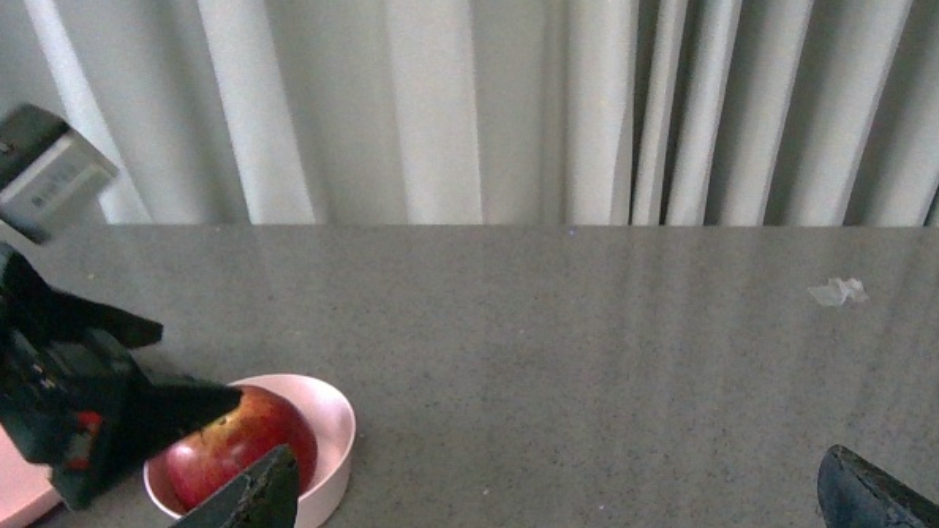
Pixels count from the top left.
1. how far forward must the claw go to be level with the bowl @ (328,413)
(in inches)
9.7
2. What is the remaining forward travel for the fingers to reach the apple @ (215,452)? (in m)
0.172
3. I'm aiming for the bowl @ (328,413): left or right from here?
left
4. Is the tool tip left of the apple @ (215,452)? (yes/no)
no
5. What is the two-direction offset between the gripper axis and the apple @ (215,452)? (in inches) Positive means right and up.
(-6.3, -6.0)
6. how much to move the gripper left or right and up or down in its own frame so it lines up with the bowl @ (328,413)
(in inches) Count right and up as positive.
(-4.9, -7.3)
